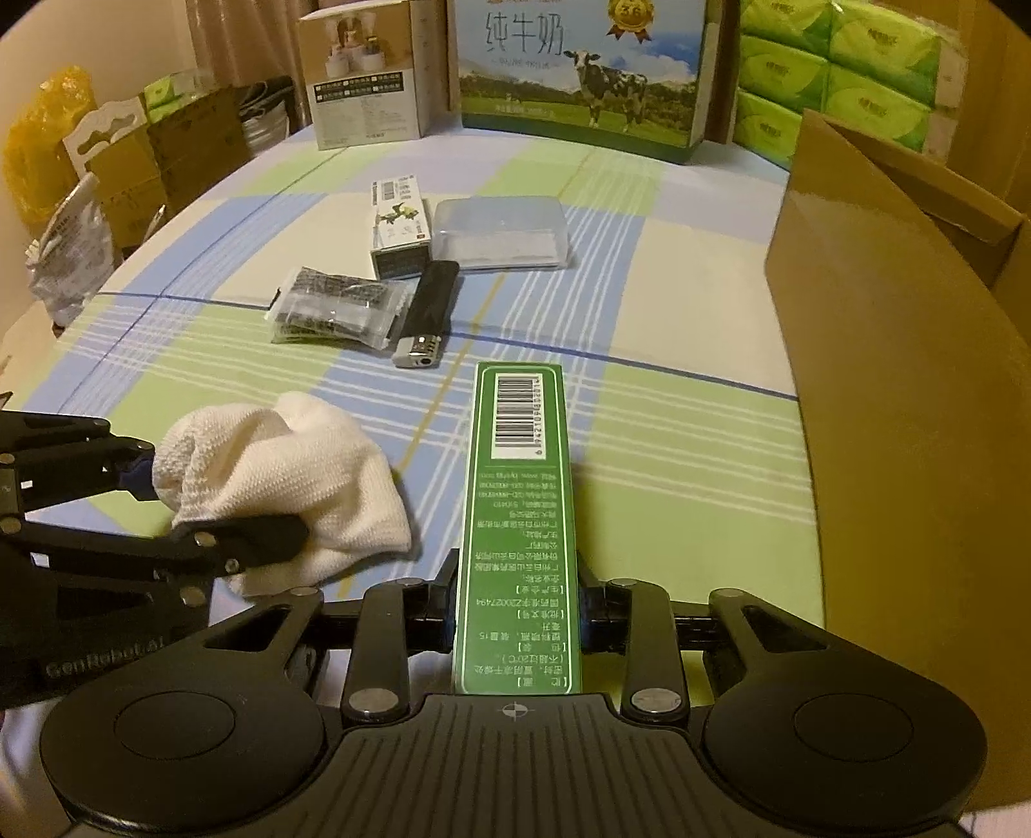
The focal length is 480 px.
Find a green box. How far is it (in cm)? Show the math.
Position in the image: (518, 510)
Edge pixels: (463, 528), (575, 528)
Apparent size = 575 − 463 = 112 px
Real size ≈ 2.6 cm
Depth = focal length × real size / apparent size = 480 × 2.6 / 112 = 11.1 cm
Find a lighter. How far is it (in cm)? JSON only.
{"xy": [426, 312], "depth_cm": 26.0}
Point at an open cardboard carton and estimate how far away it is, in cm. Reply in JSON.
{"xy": [901, 387], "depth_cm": 12.4}
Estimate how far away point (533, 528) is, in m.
0.113
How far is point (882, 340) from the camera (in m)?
0.138
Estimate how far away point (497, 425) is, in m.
0.135
